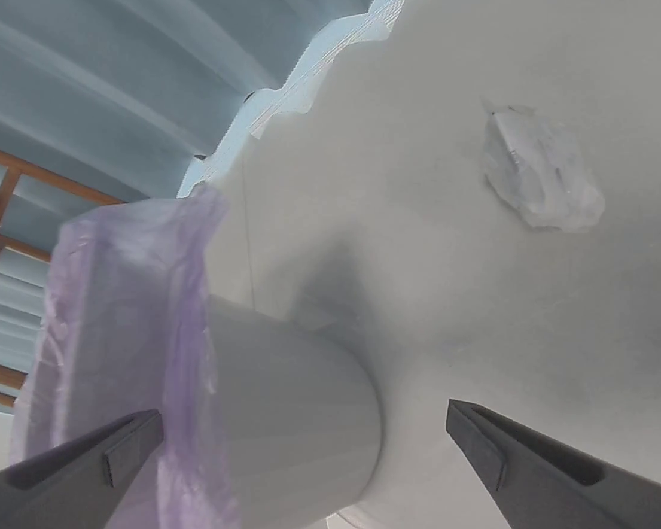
The spot at x=381, y=178 has a depth from the camera of 35.3 cm.
Seen from the camera, the spot at x=567, y=355 lies at a depth of 18.6 cm.
Seen from the camera, the spot at x=437, y=54 lies at a depth of 36.2 cm.
From the spot at x=426, y=430 to the spot at x=567, y=355 it is 12.2 cm.
Between the spot at x=49, y=151 and the spot at x=426, y=430, the one lying at greater depth is the spot at x=49, y=151.
